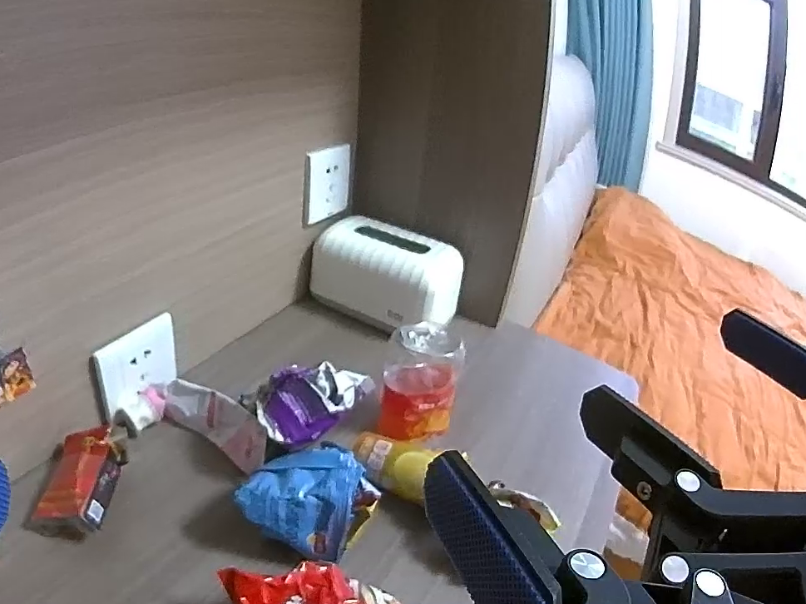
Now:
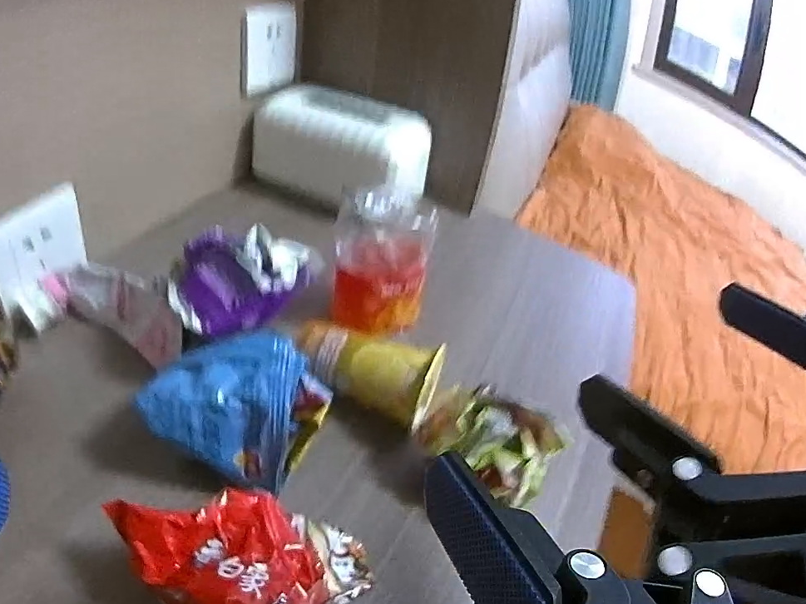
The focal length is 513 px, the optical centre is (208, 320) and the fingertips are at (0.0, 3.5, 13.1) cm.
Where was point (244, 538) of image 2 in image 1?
[318, 594]
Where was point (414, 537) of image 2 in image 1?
[440, 596]
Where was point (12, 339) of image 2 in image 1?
[123, 439]
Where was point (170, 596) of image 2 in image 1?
out of view
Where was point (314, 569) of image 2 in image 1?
out of view
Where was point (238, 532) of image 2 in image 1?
[313, 590]
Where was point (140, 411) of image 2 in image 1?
[237, 503]
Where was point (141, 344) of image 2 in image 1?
[228, 447]
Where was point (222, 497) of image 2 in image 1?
[302, 566]
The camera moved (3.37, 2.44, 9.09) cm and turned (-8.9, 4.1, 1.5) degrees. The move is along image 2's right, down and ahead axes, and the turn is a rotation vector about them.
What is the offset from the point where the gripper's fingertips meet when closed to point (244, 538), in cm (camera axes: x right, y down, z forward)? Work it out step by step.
In image 1: (318, 594)
Lens distortion: too large to triangulate
Estimated depth ≈ 20.6 cm
Right of the camera ≈ 1.5 cm
Down from the camera ≈ 9.3 cm
From the fingertips = (right, down, depth) − fingertips = (1.5, 9.3, 20.6) − (0.0, 3.5, 13.1) = (1.5, 5.8, 7.5) cm
Between the fingers? no
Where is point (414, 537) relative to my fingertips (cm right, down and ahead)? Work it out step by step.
In image 1: (440, 596)
Lens distortion: too large to triangulate
Estimated depth ≈ 25.1 cm
Right of the camera ≈ 11.5 cm
Down from the camera ≈ 12.0 cm
From the fingertips = (right, down, depth) − fingertips = (11.5, 12.0, 25.1) − (0.0, 3.5, 13.1) = (11.5, 8.5, 12.0) cm
Between the fingers? no
